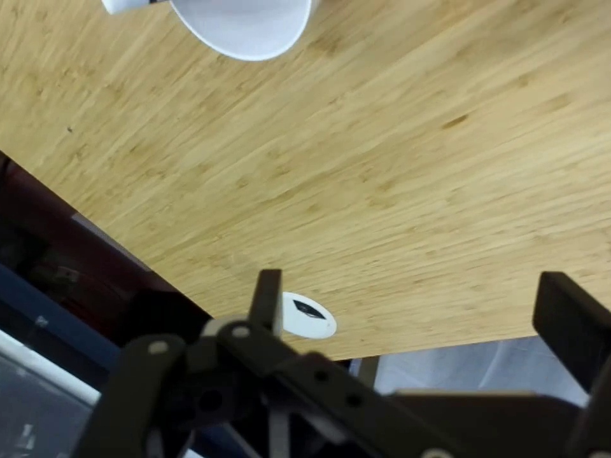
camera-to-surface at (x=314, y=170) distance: 38.5 cm
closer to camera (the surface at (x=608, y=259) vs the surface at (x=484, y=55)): The surface at (x=484, y=55)
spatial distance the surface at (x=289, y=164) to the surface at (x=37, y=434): 56.7 cm
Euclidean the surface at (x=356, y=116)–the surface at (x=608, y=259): 22.4 cm
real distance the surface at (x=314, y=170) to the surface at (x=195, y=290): 30.6 cm
